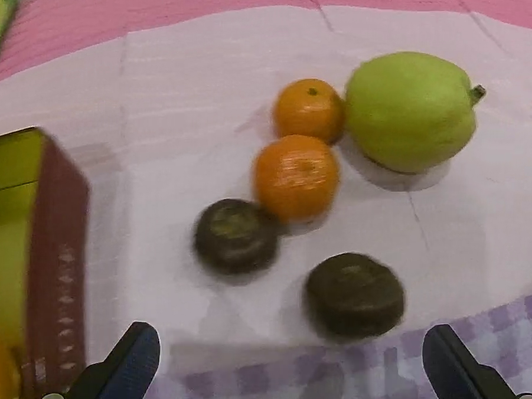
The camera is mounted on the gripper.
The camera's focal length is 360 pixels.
The dark round fruit @ (355, 296) has a width of 39 mm.
Looking through the camera, the large pale round fruit @ (407, 104) is about 141 mm away.
Looking through the camera, the dark round fruit @ (355, 296) is about 136 mm away.
